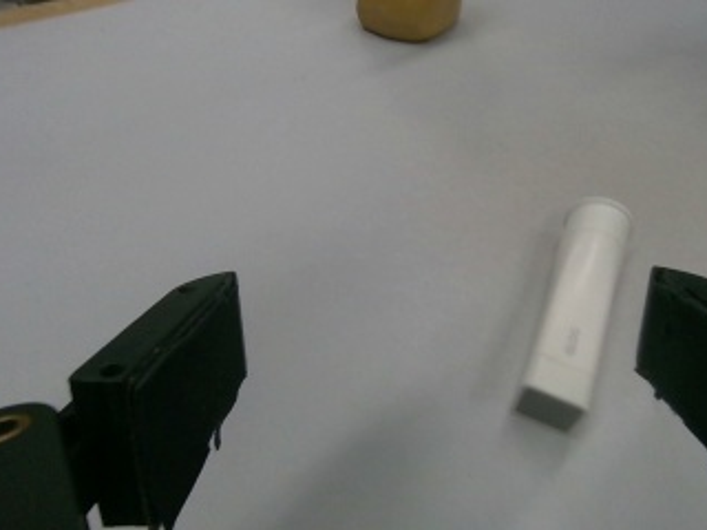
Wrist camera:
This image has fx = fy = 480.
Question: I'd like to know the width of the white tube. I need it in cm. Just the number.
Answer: 2.0

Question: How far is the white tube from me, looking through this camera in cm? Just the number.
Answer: 15.6

